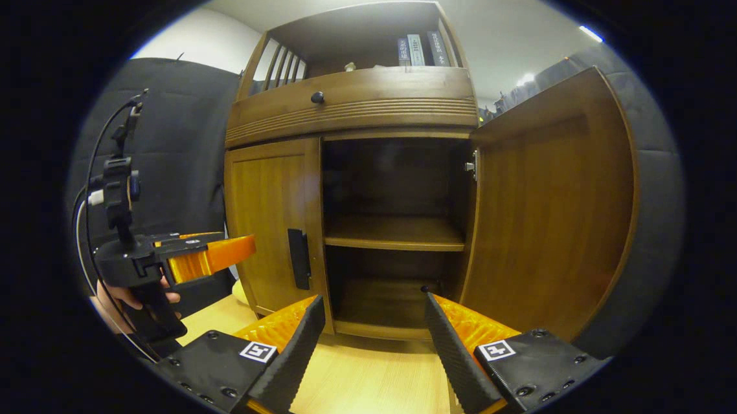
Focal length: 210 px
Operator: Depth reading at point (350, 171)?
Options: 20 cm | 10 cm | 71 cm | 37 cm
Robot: 71 cm
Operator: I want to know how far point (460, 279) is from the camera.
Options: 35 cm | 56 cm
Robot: 35 cm
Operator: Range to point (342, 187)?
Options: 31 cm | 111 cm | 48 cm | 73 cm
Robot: 73 cm
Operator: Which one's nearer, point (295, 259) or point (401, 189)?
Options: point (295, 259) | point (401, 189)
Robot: point (295, 259)
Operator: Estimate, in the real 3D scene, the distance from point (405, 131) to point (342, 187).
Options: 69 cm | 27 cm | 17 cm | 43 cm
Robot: 43 cm
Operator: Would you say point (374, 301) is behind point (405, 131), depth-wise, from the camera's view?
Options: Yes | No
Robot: Yes
